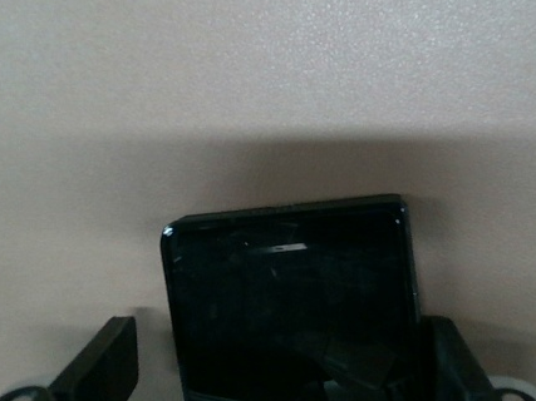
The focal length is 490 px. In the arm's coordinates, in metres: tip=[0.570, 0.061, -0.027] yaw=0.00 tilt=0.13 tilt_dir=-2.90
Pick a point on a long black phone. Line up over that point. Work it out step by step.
Long black phone: at (289, 316)
Going straight down, the gripper lands at: (280, 329)
Error right in the image ≈ 0.009 m
Error up in the image ≈ 0.020 m
Image right, in the arm's axes = (cos(yaw), sin(yaw)) = (cos(0.00), sin(0.00)) = (1.000, 0.000)
Image up, in the arm's axes = (-sin(yaw), cos(yaw)) = (0.000, 1.000)
Move = error right × image right + error up × image up = 0.009 × (1.000, 0.000) + 0.020 × (0.000, 1.000) = (0.009, 0.020) m
Target = tip + move = (0.570, 0.061) + (0.009, 0.020) = (0.579, 0.081) m
Length of the move = √(0.009² + 0.020²) = 0.022 m
Lined up to begin with (within 0.02 m)? 0.022 ≥ 0.02, so no
